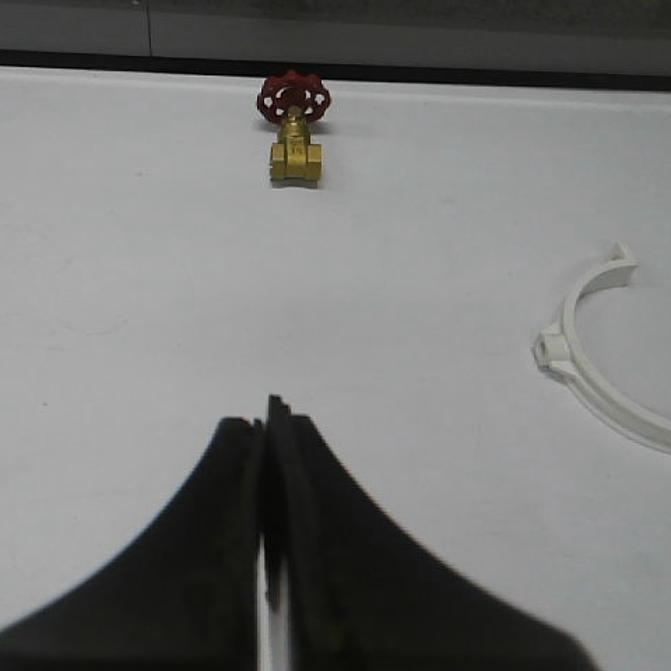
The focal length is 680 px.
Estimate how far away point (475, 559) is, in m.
0.323
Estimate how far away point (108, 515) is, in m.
0.326
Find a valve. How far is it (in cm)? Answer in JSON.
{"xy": [294, 98], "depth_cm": 48.4}
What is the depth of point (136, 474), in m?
0.339
